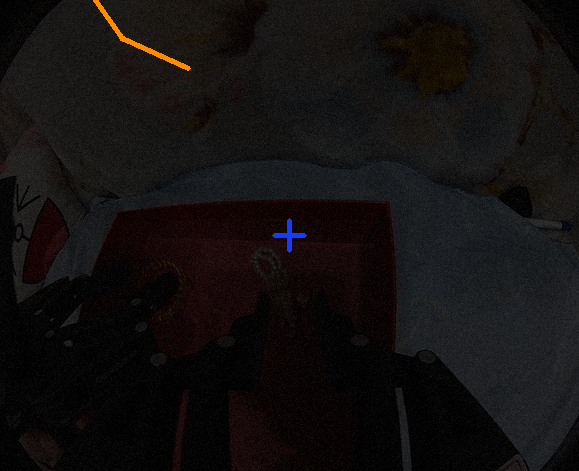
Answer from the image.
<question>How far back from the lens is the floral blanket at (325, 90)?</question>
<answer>13.4 cm.</answer>
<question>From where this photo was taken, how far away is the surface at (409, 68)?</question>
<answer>9.6 cm.</answer>
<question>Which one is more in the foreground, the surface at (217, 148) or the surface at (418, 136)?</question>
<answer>The surface at (418, 136).</answer>
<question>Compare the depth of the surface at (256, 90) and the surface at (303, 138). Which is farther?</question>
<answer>The surface at (303, 138).</answer>
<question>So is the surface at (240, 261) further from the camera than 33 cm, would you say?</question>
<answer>No.</answer>
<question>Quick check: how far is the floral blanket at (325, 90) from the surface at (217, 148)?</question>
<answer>13.0 cm.</answer>
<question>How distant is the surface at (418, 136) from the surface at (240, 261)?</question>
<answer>17.8 cm.</answer>
